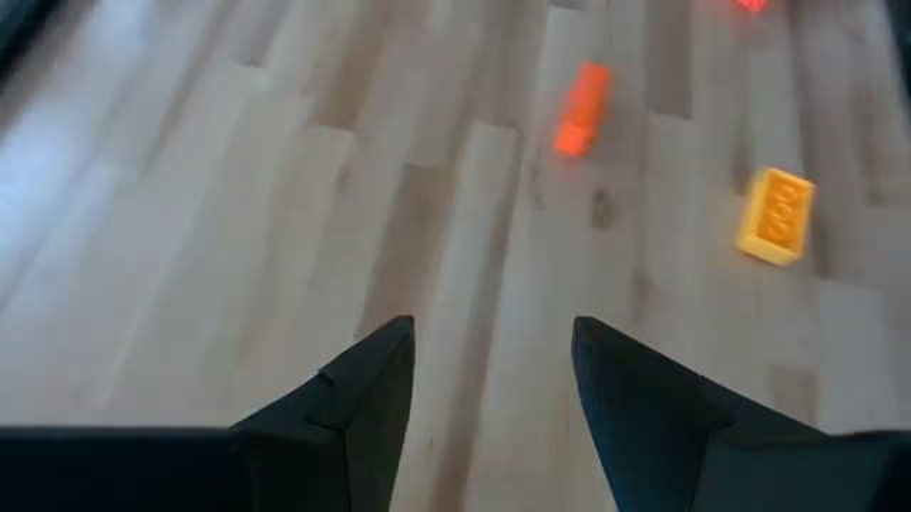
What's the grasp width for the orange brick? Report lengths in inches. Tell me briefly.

1.1 in wide.

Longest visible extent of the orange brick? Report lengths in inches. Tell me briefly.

2.8 in end to end.

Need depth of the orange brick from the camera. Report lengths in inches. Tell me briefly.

That's 13.3 in.

